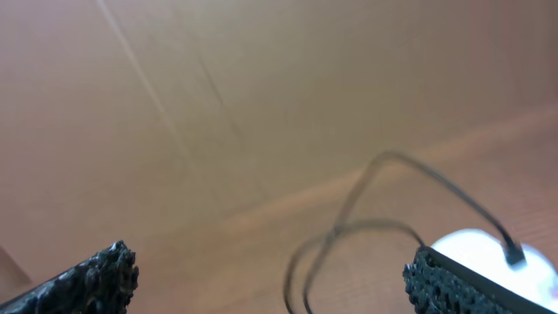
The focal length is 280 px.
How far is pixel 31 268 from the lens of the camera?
33.30 inches

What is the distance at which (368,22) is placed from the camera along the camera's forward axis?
0.528 meters

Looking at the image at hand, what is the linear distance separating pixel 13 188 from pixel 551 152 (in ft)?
3.840

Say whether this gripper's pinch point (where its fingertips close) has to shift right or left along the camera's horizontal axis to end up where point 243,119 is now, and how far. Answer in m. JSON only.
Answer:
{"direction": "left", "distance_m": 0.072}

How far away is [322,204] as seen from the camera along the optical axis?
0.567 m

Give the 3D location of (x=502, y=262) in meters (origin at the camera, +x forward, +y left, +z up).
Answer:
(0.248, -0.200, -0.094)

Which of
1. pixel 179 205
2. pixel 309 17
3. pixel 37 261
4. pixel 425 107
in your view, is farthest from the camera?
pixel 37 261

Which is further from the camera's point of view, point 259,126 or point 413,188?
point 259,126

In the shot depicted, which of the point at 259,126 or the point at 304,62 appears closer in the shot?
the point at 304,62

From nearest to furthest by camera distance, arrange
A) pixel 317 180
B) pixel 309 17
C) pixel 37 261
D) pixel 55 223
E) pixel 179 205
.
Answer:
pixel 309 17
pixel 317 180
pixel 179 205
pixel 55 223
pixel 37 261

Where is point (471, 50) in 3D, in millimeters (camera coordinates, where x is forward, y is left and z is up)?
(526, -366, 198)

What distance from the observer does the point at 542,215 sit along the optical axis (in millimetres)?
337

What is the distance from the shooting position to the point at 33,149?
0.702 m

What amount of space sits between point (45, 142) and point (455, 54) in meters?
0.938

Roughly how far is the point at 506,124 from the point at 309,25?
0.421 metres

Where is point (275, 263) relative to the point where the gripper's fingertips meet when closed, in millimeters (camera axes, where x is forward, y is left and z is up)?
(374, 2, -145)

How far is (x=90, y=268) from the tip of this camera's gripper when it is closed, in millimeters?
53

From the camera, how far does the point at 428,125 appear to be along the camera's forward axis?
1.912 ft

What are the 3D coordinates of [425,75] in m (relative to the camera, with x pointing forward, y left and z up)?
(0.550, -0.291, 0.157)

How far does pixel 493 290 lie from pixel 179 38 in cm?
63.0

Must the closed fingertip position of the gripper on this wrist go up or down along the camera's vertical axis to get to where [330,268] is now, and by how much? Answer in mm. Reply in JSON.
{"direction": "down", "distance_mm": 128}

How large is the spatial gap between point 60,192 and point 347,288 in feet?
2.504

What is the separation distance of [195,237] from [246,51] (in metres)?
0.442

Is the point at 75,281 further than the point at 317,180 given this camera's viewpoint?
No

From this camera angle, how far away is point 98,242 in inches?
30.81

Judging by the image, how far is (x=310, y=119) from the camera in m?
0.605

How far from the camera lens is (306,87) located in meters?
0.582
